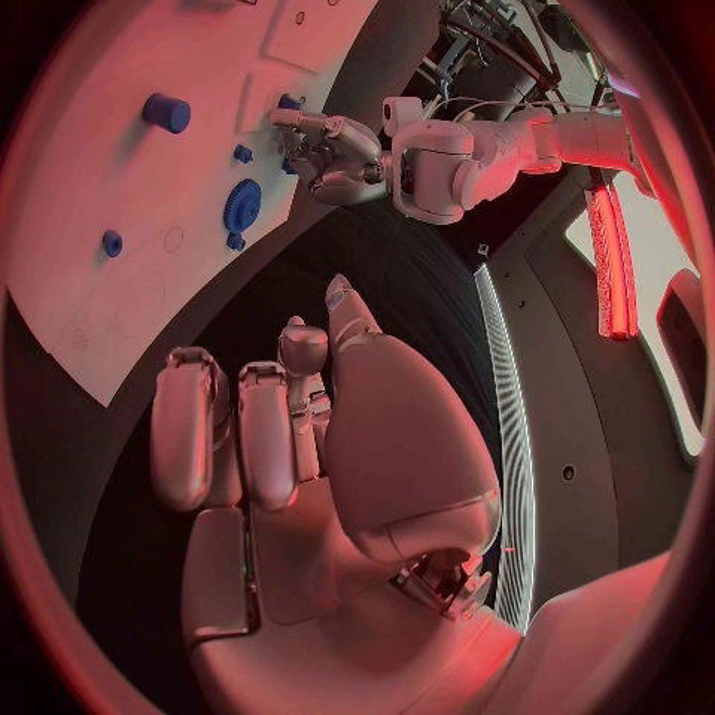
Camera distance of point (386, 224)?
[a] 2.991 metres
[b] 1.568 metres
[b]
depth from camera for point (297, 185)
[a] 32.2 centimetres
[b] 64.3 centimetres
[a]
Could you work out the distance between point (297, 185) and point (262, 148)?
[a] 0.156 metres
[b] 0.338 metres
[a]
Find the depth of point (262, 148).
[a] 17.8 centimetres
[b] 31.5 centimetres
[a]
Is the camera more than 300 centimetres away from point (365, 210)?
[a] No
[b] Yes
[a]
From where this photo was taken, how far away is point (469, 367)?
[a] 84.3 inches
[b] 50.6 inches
[b]
